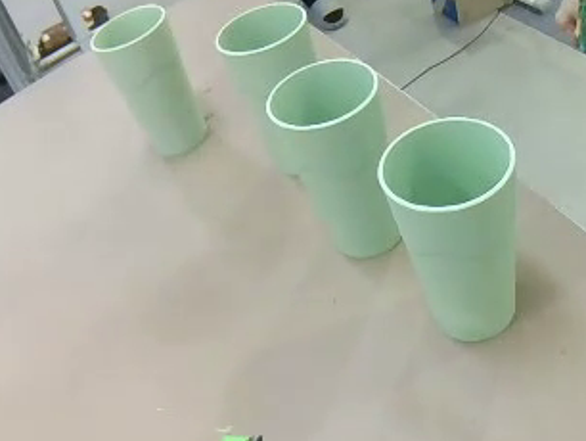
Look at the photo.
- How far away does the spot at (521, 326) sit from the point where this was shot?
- Approx. 19.6 in.
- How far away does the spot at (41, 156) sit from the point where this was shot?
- Approx. 35.9 in.
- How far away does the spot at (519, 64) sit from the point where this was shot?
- Approx. 87.7 in.
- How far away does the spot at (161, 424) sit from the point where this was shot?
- Approx. 21.5 in.
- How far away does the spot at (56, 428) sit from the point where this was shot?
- Approx. 22.7 in.
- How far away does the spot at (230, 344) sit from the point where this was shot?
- Approx. 22.8 in.
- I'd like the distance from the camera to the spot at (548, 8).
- Approx. 94.5 in.
